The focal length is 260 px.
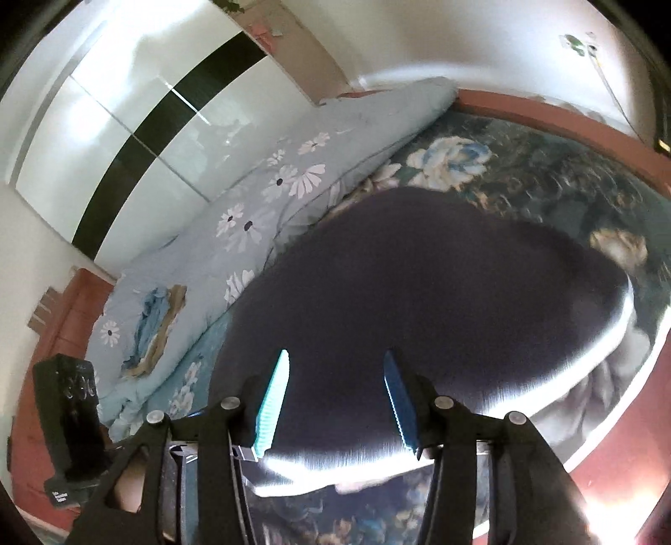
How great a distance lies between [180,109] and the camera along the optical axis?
1.21m

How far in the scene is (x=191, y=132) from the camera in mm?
1340

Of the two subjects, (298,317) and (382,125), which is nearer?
(298,317)

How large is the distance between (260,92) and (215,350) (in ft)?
5.52

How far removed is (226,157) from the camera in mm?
1555

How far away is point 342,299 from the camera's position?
0.611 feet

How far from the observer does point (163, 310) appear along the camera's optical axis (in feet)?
2.55

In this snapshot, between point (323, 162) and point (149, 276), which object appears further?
point (149, 276)

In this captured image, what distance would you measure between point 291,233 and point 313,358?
46.3 cm

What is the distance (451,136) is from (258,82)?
5.061 ft

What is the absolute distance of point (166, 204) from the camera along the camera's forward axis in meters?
1.55

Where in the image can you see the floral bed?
[545,176]

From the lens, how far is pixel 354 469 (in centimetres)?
13.1

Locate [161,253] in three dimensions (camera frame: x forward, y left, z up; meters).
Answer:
(1.419, 1.137, 0.205)

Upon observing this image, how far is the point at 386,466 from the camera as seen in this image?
0.412ft

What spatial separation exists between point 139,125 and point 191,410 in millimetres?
1829

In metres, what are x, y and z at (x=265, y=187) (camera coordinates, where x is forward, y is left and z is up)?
(0.918, 0.262, 0.376)

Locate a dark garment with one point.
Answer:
(420, 302)

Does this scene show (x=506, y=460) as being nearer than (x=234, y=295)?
Yes
